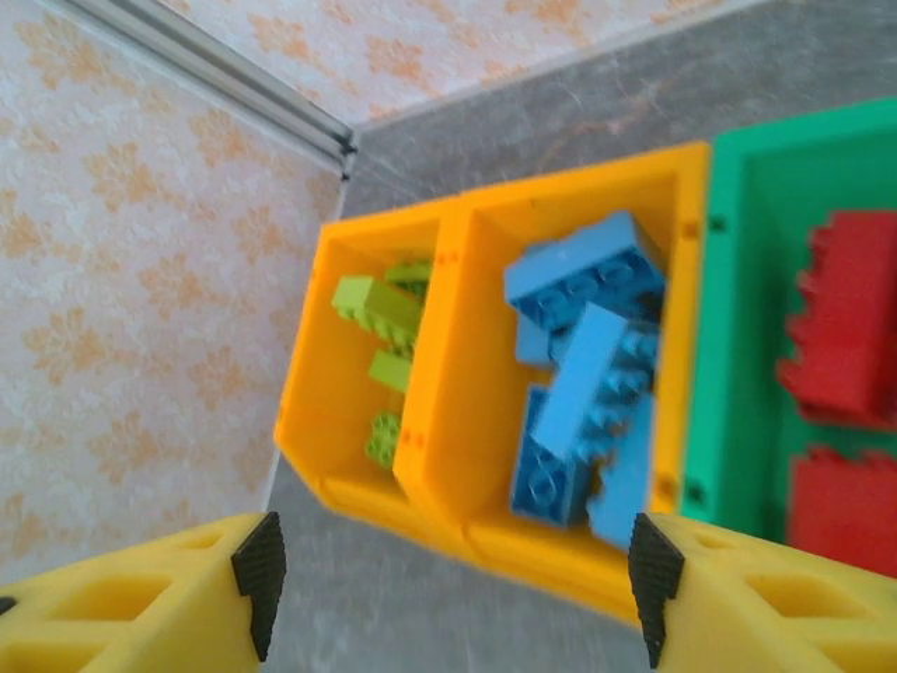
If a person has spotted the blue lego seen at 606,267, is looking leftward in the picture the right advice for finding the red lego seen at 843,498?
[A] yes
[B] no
B
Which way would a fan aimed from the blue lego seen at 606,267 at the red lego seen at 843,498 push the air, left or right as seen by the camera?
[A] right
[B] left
A
